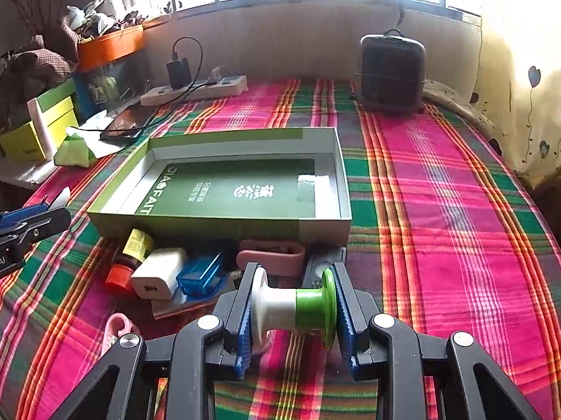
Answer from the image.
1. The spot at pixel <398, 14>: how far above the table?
0.173 m.
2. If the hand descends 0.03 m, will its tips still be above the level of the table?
Yes.
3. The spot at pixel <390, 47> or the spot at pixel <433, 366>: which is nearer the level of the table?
The spot at pixel <433, 366>.
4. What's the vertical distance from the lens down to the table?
0.165 m.
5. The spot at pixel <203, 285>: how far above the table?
0.024 m.
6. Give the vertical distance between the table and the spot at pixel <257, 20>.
0.150 m.
